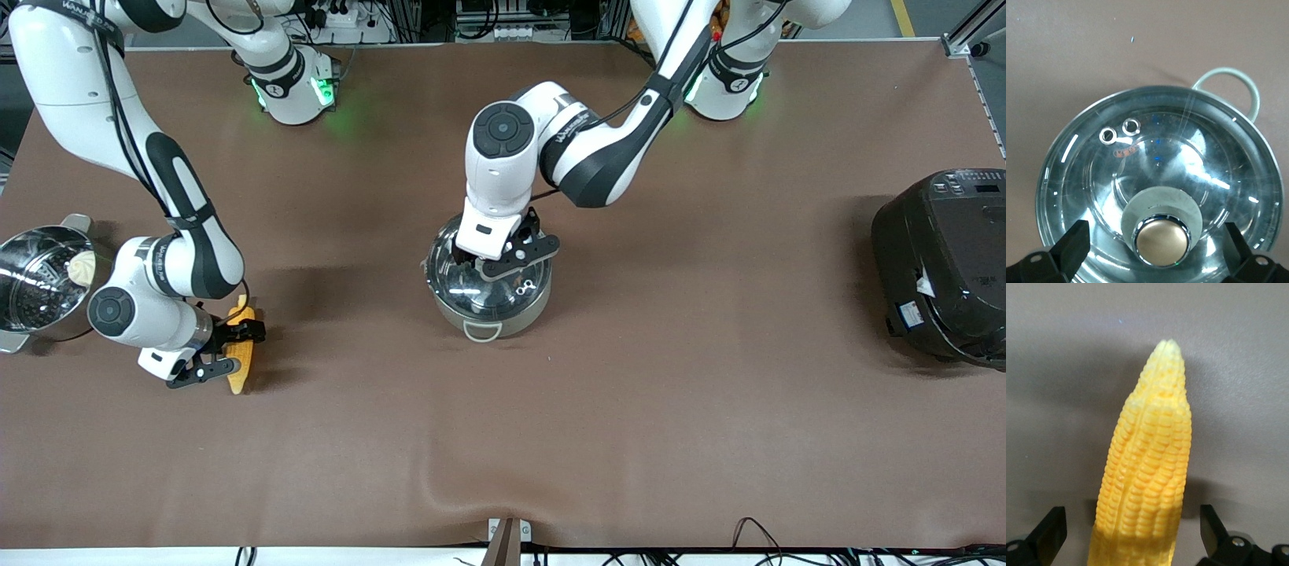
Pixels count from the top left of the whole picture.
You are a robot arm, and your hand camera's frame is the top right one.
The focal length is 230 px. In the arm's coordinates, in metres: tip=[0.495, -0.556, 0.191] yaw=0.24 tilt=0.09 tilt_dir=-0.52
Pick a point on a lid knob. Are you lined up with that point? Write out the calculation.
Lid knob: at (1161, 240)
Spot straight below the gripper: (1156, 234)
Gap right in the image ≈ 0.003 m
Gap up in the image ≈ -0.004 m
Image right, in the arm's axes = (cos(yaw), sin(yaw)) = (cos(0.24), sin(0.24)) = (0.971, 0.238)
Image up, in the arm's axes = (-sin(yaw), cos(yaw)) = (-0.238, 0.971)
Move = gap right · image right + gap up · image up = 0.003 · (0.971, 0.238) + (-0.004) · (-0.238, 0.971) = (0.004, -0.003) m
Goal = tip + move = (0.495, -0.556) + (0.004, -0.003) = (0.499, -0.559) m
Length of the move = √(0.004² + (-0.003)²) = 0.005 m
Lined up (within 0.02 m)? 0.005 < 0.02, so yes
